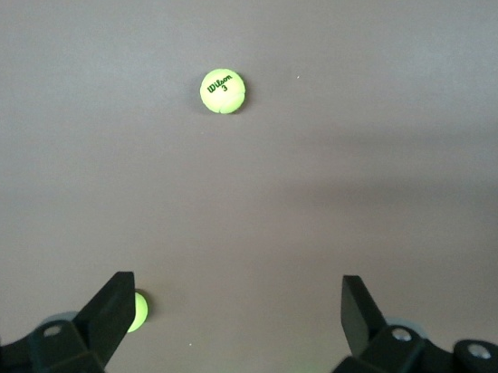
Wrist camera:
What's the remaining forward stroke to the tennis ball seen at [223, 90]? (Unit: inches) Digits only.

14

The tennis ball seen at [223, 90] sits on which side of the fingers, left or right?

left

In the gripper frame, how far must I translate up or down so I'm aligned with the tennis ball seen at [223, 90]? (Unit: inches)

up by 5

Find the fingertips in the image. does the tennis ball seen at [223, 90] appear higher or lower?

higher

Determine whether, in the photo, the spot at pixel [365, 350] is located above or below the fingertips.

below

